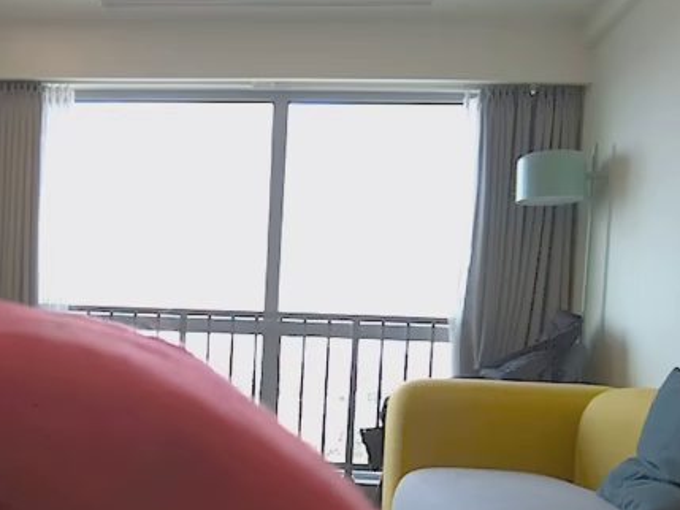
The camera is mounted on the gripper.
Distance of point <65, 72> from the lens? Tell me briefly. Close to 370 cm.
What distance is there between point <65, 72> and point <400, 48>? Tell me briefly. Close to 158 cm.
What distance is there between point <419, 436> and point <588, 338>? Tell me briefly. Around 104 cm, point to point.
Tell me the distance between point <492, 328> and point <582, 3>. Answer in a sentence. I get 145 cm.
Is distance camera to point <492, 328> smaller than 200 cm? nope
